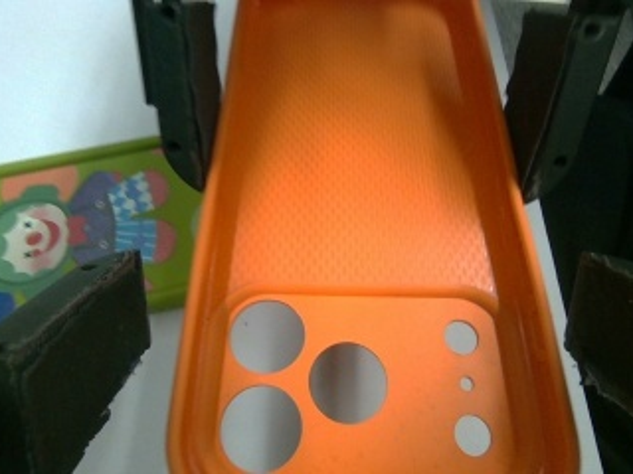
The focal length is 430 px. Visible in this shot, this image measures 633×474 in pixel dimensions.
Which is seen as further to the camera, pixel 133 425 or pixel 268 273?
pixel 133 425

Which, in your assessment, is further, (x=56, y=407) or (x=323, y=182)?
(x=323, y=182)

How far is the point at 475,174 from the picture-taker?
102 millimetres

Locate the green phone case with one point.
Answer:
(38, 237)

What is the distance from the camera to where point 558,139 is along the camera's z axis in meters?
0.084

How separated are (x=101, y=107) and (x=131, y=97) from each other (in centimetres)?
1.5

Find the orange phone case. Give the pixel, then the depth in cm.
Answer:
[355, 245], 9.3 cm

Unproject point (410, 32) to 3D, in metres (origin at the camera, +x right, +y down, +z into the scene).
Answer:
(0.028, -0.061, 0.126)

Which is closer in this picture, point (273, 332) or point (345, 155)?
point (345, 155)

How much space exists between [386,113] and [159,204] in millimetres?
106

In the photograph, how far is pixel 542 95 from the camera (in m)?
0.085

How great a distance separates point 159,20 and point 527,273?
83 millimetres

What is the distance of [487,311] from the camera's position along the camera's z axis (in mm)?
87

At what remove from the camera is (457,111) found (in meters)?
0.111

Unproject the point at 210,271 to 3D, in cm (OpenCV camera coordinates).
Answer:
(-2.1, 0.7, 8.6)

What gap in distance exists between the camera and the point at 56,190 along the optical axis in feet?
0.571

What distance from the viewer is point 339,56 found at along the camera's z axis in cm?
12.1

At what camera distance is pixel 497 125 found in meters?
0.099

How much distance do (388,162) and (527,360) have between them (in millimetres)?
52
